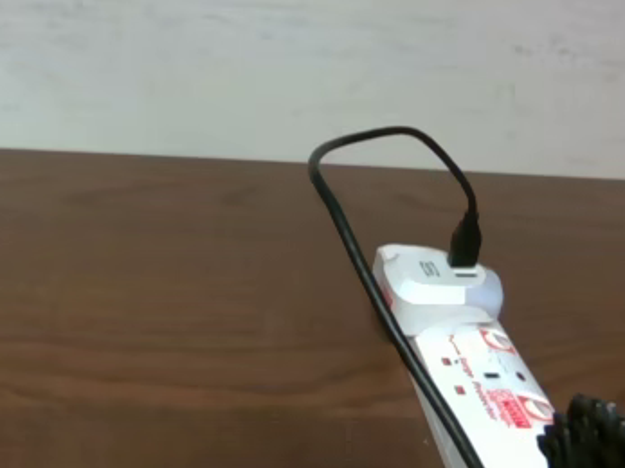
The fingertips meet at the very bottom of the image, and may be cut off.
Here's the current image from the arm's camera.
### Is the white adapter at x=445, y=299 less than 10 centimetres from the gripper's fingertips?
Nope.

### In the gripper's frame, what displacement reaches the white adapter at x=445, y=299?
11.4 centimetres to the right, then 10.1 centimetres down, then 23.0 centimetres forward.

